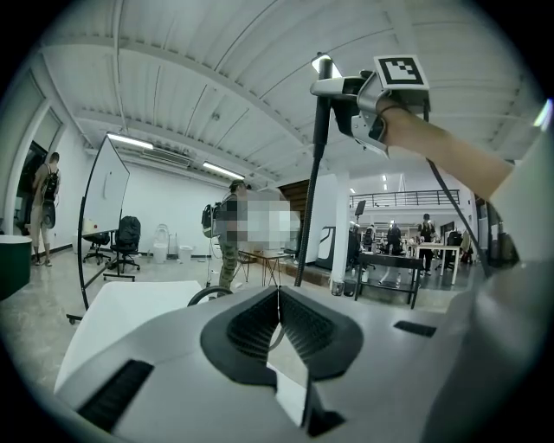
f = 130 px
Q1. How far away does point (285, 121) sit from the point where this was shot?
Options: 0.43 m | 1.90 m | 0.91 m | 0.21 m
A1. 1.90 m

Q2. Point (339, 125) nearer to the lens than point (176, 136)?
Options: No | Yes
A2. Yes

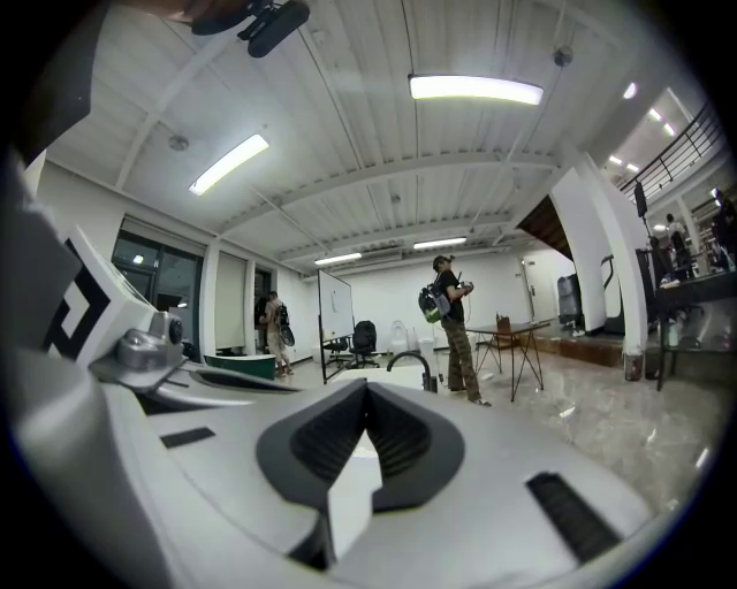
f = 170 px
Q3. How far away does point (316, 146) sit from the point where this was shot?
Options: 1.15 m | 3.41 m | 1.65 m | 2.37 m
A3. 1.65 m

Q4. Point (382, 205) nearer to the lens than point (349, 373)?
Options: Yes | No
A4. No

